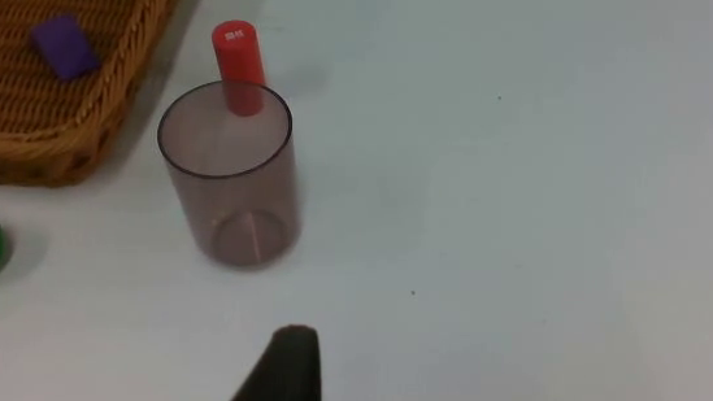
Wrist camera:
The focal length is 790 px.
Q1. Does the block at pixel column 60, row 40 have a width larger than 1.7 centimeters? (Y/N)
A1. Y.

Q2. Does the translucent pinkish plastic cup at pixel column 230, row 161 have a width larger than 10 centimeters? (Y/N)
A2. N.

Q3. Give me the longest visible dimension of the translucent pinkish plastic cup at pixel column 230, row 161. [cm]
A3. About 10.5 centimeters.

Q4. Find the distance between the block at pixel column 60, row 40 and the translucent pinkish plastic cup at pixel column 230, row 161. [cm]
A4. About 17.6 centimeters.

